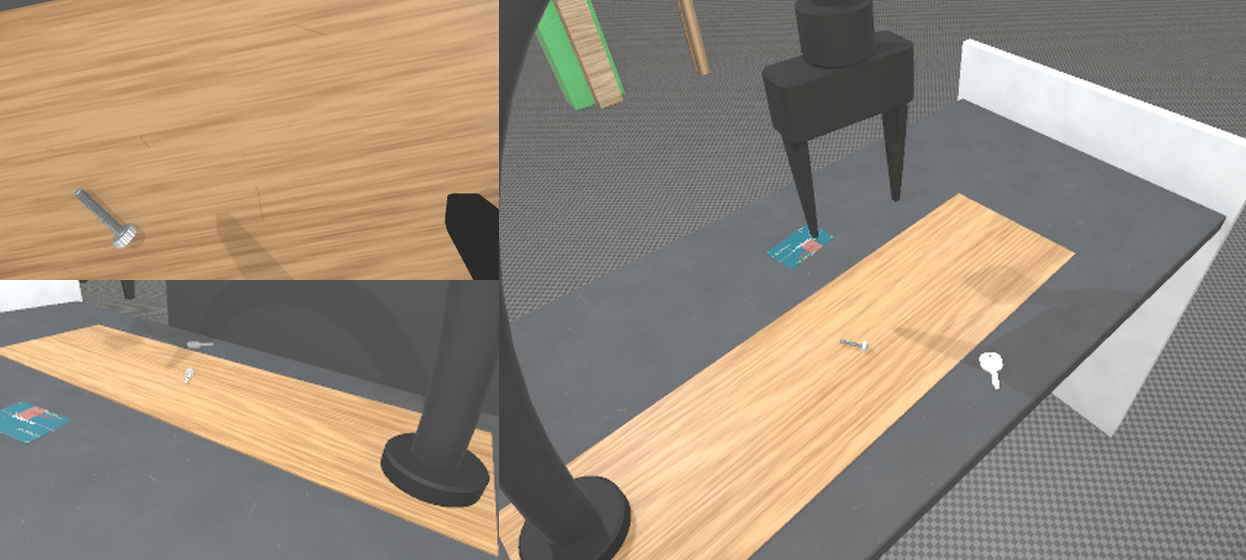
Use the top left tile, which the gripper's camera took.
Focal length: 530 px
The picture puts the bolt seen at 108,220 at a depth of 24.7 centimetres.
Relative to the gripper, the bolt seen at 108,220 is on the left.
Judging by the wrist camera, the tool tip reaches alignment with the bolt seen at 108,220 by moving down.
